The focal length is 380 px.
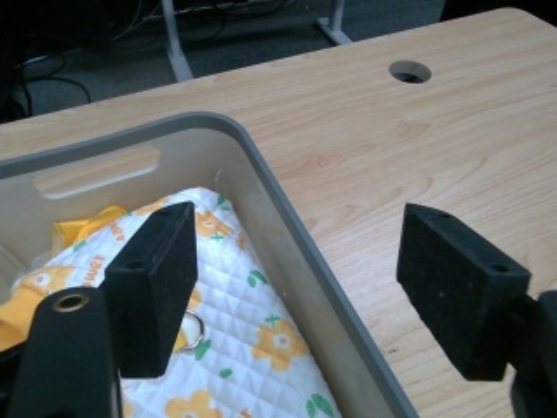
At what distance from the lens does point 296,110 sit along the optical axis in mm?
402

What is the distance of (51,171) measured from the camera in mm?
233

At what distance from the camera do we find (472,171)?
0.352 meters

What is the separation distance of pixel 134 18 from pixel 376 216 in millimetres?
1771

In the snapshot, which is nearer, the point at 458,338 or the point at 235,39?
the point at 458,338

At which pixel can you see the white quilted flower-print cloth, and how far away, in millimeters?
(242, 347), 212 millimeters

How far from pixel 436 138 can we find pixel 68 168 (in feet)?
1.070

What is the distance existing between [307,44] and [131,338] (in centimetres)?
183.6

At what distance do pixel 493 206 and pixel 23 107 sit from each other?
1.626 metres

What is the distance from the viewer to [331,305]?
184 millimetres

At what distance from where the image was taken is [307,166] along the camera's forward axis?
1.152 feet

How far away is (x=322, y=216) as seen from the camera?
0.316m

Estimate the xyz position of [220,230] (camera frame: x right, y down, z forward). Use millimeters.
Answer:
(-38, 14, 246)

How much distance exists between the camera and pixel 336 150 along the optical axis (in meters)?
0.365

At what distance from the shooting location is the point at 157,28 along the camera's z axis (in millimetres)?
1770

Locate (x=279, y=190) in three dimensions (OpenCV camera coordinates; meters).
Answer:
(0.000, -0.010, 0.213)

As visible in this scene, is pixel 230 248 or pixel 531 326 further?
pixel 230 248

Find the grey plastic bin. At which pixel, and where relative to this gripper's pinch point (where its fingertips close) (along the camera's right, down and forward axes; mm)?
[303,262], offset (8, 20, 87)

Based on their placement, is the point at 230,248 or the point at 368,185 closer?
the point at 230,248
